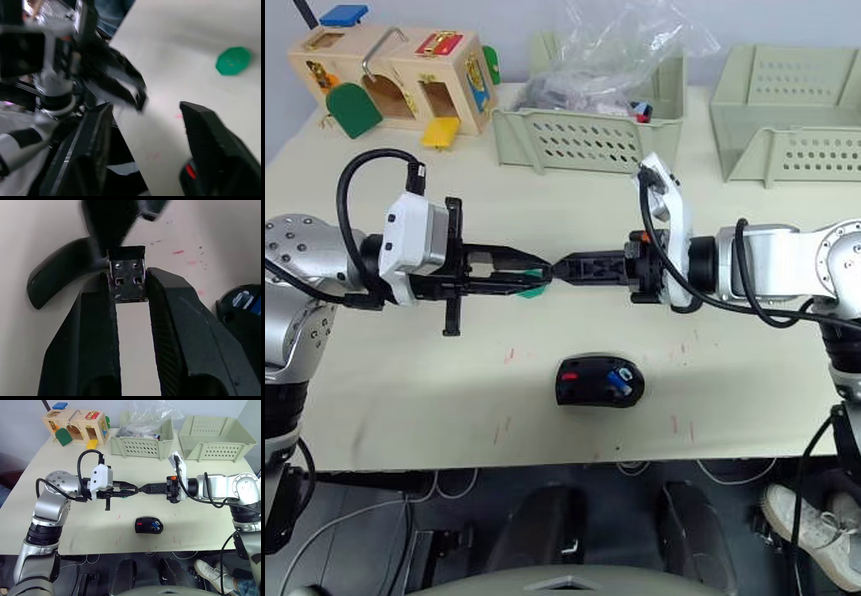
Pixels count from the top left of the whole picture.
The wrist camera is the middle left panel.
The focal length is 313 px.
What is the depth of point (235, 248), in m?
0.29
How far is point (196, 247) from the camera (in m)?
0.31
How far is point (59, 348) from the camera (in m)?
0.07
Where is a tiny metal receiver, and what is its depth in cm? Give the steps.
Location: (127, 278)
Edges: (126, 247), (129, 302)
Apparent span = sqrt((129 - 126)**2 + (302 - 247)**2) = 55 px
Real span ~ 1.9 cm
Depth = focal length * real span / apparent span = 313 * 1.9 / 55 = 10.8 cm
